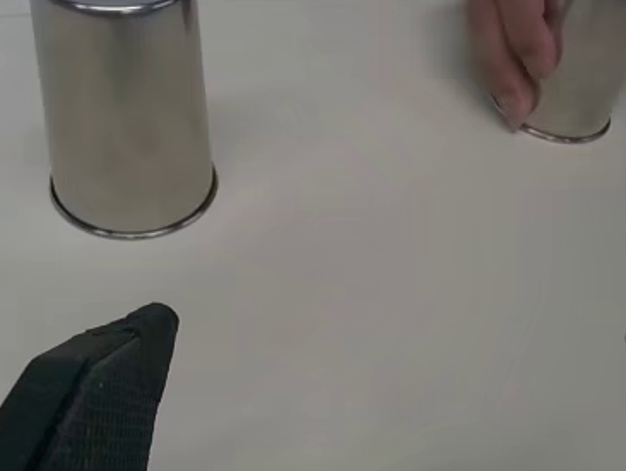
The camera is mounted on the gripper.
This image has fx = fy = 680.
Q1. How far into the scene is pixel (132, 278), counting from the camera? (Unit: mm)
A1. 222 millimetres.

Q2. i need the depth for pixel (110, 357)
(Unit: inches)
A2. Close to 3.1 inches.

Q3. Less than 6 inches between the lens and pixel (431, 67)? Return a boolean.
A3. false

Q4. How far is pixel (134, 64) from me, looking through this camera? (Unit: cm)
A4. 19.7 centimetres.

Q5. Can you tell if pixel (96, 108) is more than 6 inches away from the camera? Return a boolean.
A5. true

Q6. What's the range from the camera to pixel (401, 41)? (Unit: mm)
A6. Roughly 336 millimetres from the viewpoint.

